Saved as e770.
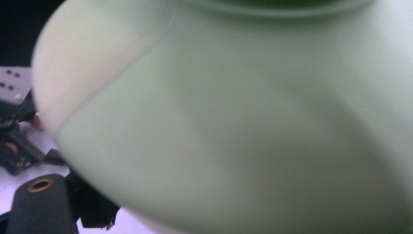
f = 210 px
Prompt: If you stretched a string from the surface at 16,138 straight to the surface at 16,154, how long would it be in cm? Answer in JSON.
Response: {"estimate_cm": 2.0}

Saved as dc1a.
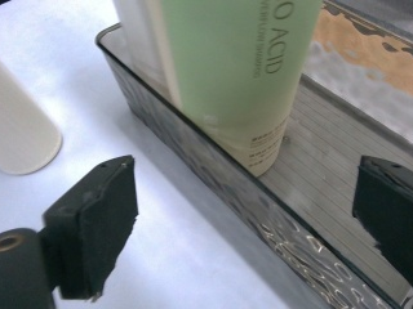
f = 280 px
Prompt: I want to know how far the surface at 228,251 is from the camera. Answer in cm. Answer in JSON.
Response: {"estimate_cm": 19.4}

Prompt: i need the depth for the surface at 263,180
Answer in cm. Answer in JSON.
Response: {"estimate_cm": 21.7}

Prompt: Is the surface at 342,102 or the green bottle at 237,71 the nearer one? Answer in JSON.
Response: {"estimate": "green bottle at 237,71"}

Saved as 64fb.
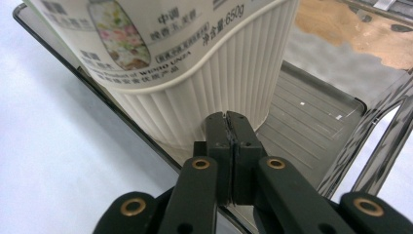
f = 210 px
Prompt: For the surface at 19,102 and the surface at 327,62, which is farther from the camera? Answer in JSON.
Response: {"estimate": "surface at 19,102"}

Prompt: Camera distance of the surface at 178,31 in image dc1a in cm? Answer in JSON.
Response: {"estimate_cm": 11.3}

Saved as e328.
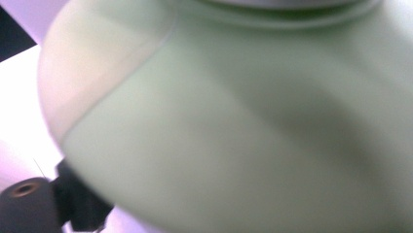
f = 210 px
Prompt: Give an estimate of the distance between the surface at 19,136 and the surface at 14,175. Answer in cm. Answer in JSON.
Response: {"estimate_cm": 4.9}

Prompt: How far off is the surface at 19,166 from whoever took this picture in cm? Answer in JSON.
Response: {"estimate_cm": 22.0}

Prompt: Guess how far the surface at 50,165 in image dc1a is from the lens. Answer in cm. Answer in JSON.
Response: {"estimate_cm": 24.1}

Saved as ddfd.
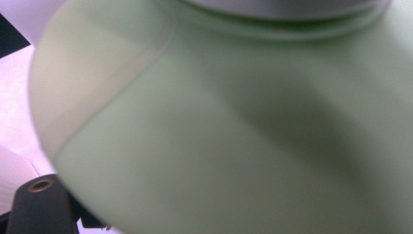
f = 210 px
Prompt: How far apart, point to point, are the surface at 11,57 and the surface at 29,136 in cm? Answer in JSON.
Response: {"estimate_cm": 15.5}

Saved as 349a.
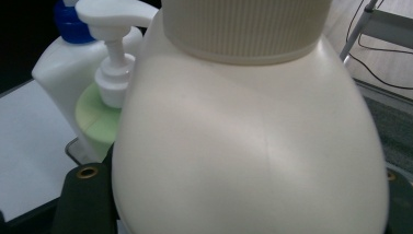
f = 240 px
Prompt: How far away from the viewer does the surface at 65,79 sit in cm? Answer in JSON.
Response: {"estimate_cm": 18.3}

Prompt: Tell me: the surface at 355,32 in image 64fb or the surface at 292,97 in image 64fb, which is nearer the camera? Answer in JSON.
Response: {"estimate": "surface at 355,32 in image 64fb"}

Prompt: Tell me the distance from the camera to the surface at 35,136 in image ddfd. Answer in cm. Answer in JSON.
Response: {"estimate_cm": 24.5}

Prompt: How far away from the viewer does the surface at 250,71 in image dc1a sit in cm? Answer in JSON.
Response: {"estimate_cm": 11.8}

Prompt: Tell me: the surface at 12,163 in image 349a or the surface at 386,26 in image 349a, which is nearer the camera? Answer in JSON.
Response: {"estimate": "surface at 12,163 in image 349a"}

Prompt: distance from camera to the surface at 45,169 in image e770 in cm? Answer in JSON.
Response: {"estimate_cm": 28.4}

